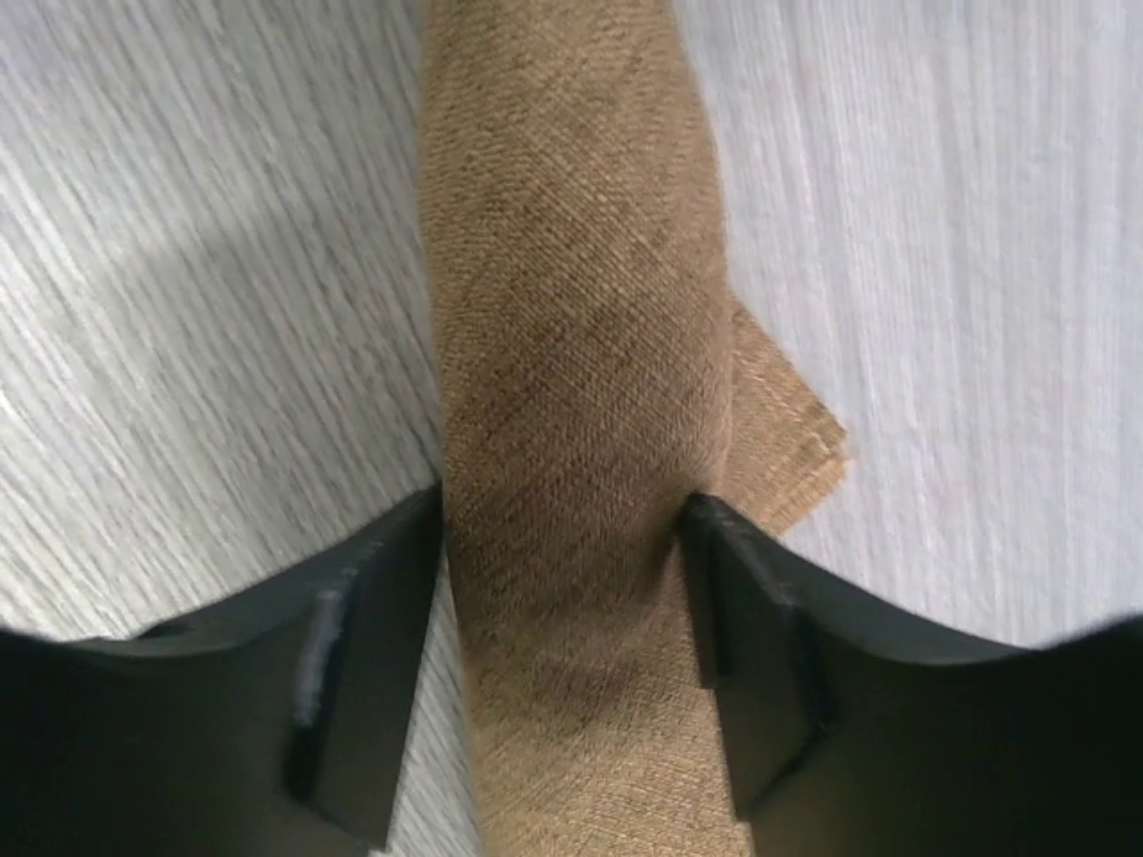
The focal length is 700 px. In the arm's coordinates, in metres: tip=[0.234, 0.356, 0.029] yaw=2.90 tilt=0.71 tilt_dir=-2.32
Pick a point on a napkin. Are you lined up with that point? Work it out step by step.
Napkin: pixel (572, 322)
Spot straight below the gripper: (561, 512)
Error right in the image ≈ -0.004 m
Error up in the image ≈ 0.042 m
Image right, in the arm's axes = (cos(yaw), sin(yaw)) = (cos(2.90), sin(2.90)) = (-0.971, 0.239)
Image up, in the arm's axes = (-sin(yaw), cos(yaw)) = (-0.239, -0.971)
Move = error right * image right + error up * image up = -0.004 * (-0.971, 0.239) + 0.042 * (-0.239, -0.971) = (-0.006, -0.042) m
Goal = tip + move = (0.234, 0.356) + (-0.006, -0.042) = (0.228, 0.314) m
Length of the move = sqrt((-0.006)^2 + (-0.042)^2) = 0.042 m
Lined up (within 0.02 m)? 0.042 >= 0.02, so no
